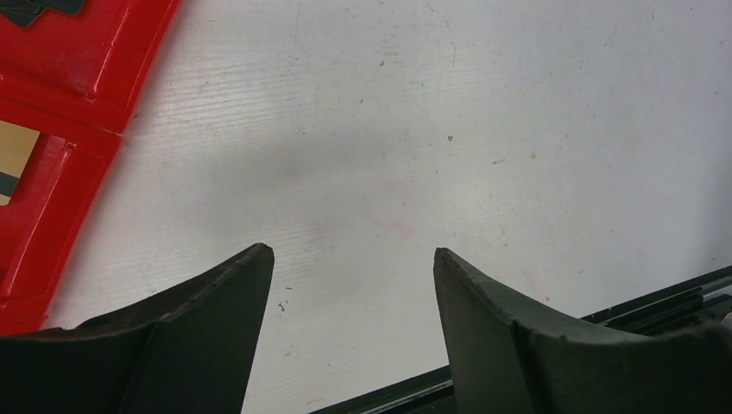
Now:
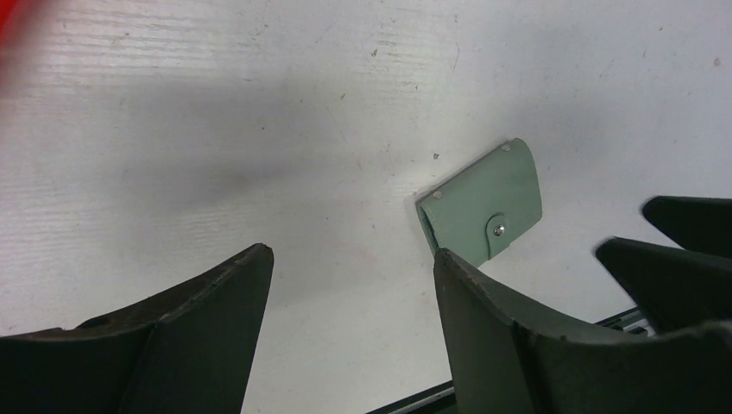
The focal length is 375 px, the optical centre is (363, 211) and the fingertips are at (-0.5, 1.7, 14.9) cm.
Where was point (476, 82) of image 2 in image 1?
[476, 71]
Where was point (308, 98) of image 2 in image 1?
[335, 106]
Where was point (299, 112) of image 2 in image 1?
[330, 118]
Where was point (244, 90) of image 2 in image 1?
[287, 108]
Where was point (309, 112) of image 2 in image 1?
[337, 117]
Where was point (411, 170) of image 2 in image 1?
[429, 152]
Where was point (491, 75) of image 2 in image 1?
[489, 63]
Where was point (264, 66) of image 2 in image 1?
[299, 88]
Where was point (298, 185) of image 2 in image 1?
[336, 175]
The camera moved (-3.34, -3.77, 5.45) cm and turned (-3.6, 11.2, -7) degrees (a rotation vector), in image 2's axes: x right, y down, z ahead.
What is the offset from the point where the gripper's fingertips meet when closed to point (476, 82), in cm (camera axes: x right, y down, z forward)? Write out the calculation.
Same point in image 1: (476, 71)
Lens distortion: small
With the camera's turn undone = (476, 71) rotated by (3.6, -11.2, 7) degrees = (419, 60)
Shift in x = 419 - 476 = -57 px
Pixels from centre = 419 - 363 = 56 px
Depth = (focal length * move right - pixels from centre * move ahead) / shift = (375 * (-3.34) - 56 * 5.45) / (-57) = (-1252.5 - 305.2) / (-57) = -1557.7 / (-57) = 27.3 cm
Right of the camera = (x - centre x) * depth / focal length = (476 - 363) * 27.3 / 375 = 8.2 cm
Down from the camera = (y - centre y) * depth / focal length = (82 - 211) * 27.3 / 375 = -9.4 cm
From the fingertips = (right, down, depth) - fingertips = (8.2, -9.4, 27.3) - (-0.5, 1.7, 14.9) = (8.7, -11.1, 12.4) cm
If I closed now, would that point be between the fingertips? no
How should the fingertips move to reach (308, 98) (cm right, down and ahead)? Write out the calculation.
Same point in image 1: (335, 106)
Lens distortion: small
With the camera's turn undone = (335, 106) rotated by (3.6, -11.2, 7) degrees = (273, 69)
Shift in x = 273 - 308 = -35 px
Pixels from centre = 273 - 363 = -90 px
Depth = (focal length * move right - pixels from centre * move ahead) / shift = (375 * (-3.34) - (-90) * 5.45) / (-35) = (-1252.5 - (-490.5)) / (-35) = -762 / (-35) = 21.8 cm
Right of the camera = (x - centre x) * depth / focal length = (308 - 363) * 21.8 / 375 = -3.2 cm
Down from the camera = (y - centre y) * depth / focal length = (98 - 211) * 21.8 / 375 = -6.6 cm
From the fingertips = (right, down, depth) - fingertips = (-3.2, -6.6, 21.8) - (-0.5, 1.7, 14.9) = (-2.7, -8.3, 6.9) cm
If I closed now, would that point be between the fingertips? no
